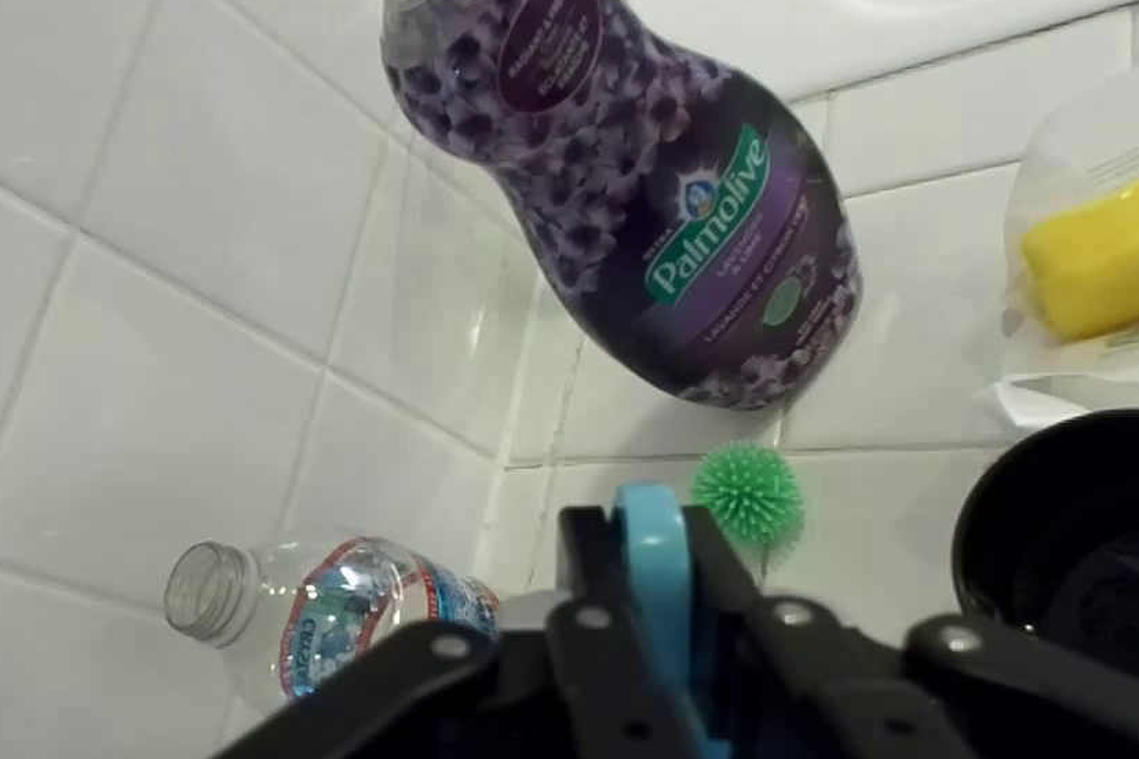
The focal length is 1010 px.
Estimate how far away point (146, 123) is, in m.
0.356
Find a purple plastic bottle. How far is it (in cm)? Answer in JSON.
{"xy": [653, 161], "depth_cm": 30.7}
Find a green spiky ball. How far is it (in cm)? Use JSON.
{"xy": [745, 481], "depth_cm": 36.5}
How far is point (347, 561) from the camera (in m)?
0.295
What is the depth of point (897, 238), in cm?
39.5
